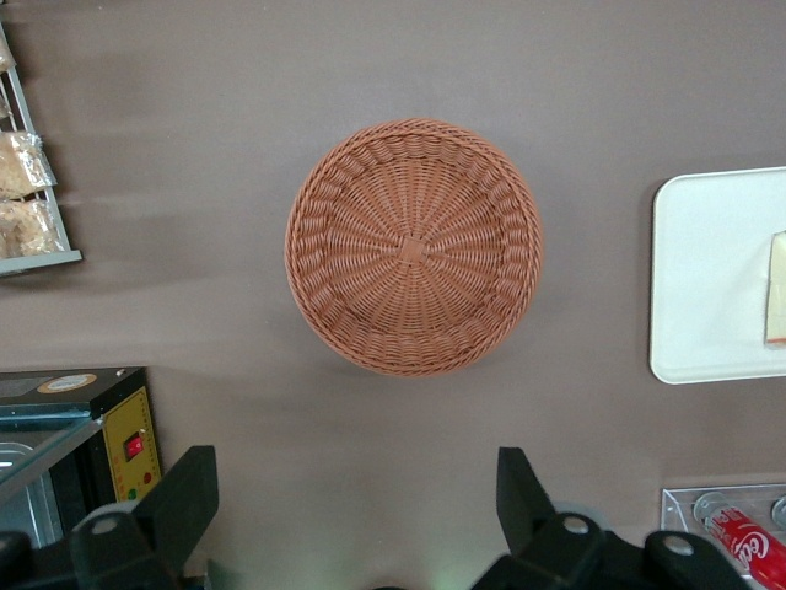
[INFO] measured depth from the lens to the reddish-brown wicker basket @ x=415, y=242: 57.8 cm
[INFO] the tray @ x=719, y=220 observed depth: 58.0 cm
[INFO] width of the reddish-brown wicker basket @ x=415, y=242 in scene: 28.8 cm
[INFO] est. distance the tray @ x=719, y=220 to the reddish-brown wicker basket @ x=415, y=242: 37.3 cm
